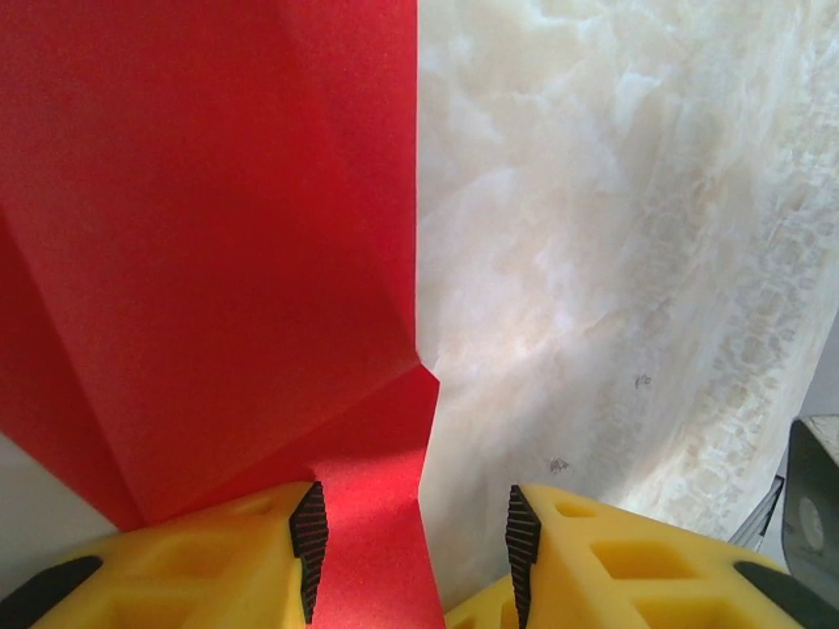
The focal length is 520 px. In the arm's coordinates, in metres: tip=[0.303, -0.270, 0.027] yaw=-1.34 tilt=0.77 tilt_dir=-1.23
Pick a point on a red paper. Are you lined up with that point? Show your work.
Red paper: at (207, 157)
Going straight down, the gripper lands at: (378, 479)
Offset right in the image: about -0.024 m
Offset up in the image: about 0.062 m
Image right, in the arm's axes = (cos(yaw), sin(yaw)) = (cos(-1.34), sin(-1.34)) = (0.229, -0.973)
Image up, in the arm's axes = (-sin(yaw), cos(yaw)) = (0.973, 0.229)
Move = offset right * image right + offset up * image up = -0.024 * (0.229, -0.973) + 0.062 * (0.973, 0.229) = (0.055, 0.038) m
Goal = tip + move = (0.303, -0.270) + (0.055, 0.038) = (0.358, -0.232) m
Distance to move = sqrt(0.055^2 + 0.038^2) = 0.067 m
Lined up (within 0.02 m)? 0.067 >= 0.02, so no
